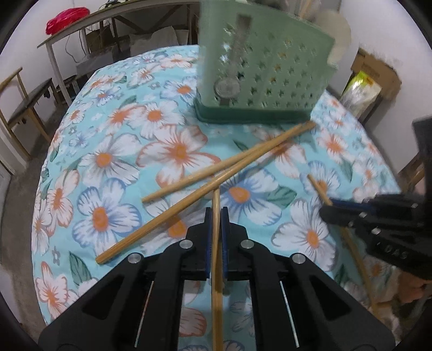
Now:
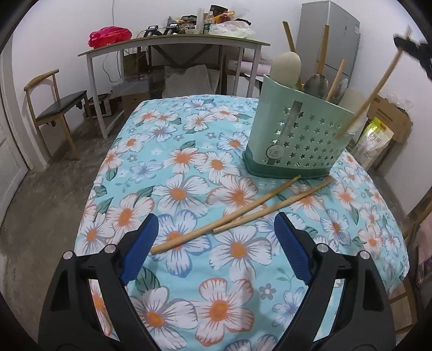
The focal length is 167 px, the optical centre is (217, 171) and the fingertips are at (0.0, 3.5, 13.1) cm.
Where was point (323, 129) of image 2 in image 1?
[292, 54]
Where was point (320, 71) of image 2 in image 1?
out of view
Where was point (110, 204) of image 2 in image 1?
[49, 187]
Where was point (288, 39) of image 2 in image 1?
out of view
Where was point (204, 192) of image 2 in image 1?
[134, 152]
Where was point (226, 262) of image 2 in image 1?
[161, 245]
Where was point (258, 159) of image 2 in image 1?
[207, 100]
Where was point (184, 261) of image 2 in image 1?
[111, 245]
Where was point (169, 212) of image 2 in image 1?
[95, 183]
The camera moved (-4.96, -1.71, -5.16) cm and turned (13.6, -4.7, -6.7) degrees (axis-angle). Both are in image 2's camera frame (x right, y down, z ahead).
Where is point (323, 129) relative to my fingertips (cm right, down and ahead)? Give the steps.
In image 1: (292, 54)
Lens distortion: too large to triangulate
Depth ≈ 18.7 cm
Right of the camera ≈ 14.5 cm
Down from the camera ≈ -5.8 cm
Offset = (right, down, depth) − fingertips = (14.5, -5.8, 18.7) − (0.0, 3.5, 13.1) = (14.5, -9.3, 5.6) cm
Between the fingers? no
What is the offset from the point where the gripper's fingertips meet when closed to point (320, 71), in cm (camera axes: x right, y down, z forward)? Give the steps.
In image 1: out of view, so can't triangulate
Depth ≈ 13.6 cm
Right of the camera ≈ 11.8 cm
Down from the camera ≈ -11.4 cm
Offset = (right, down, depth) − fingertips = (11.8, -11.4, 13.6) − (0.0, 3.5, 13.1) = (11.8, -14.9, 0.5) cm
Between the fingers? no
